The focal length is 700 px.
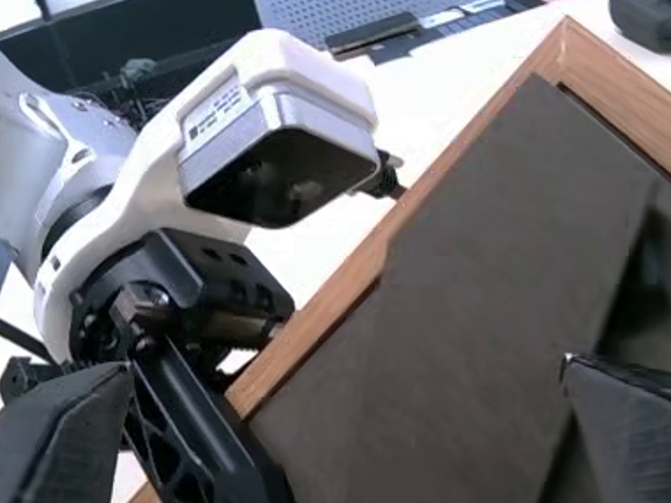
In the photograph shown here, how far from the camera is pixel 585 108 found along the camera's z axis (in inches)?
5.79

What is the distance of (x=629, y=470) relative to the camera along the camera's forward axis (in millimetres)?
87

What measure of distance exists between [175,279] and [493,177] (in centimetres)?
8.2

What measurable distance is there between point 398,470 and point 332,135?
8.0cm

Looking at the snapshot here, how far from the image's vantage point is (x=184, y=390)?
0.539ft

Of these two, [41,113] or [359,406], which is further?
[41,113]

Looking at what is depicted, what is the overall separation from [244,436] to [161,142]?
7.8 centimetres

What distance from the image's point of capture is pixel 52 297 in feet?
0.626

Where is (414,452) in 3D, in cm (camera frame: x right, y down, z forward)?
(1.6, 4.1, 14.2)

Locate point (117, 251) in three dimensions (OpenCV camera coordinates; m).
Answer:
(-0.061, 0.000, 0.191)

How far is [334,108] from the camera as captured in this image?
6.94 inches

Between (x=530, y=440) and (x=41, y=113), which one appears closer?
(x=530, y=440)

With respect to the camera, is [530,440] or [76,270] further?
[76,270]

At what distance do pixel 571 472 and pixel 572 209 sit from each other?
0.050m

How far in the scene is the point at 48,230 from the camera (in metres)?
0.217

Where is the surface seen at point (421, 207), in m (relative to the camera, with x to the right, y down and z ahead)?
(0.019, -0.010, 0.159)

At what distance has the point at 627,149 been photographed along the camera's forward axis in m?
0.140

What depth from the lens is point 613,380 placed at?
0.307 feet

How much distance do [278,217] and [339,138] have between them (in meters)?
0.030

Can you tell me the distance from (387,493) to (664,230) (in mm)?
74

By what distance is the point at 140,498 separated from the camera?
182 mm
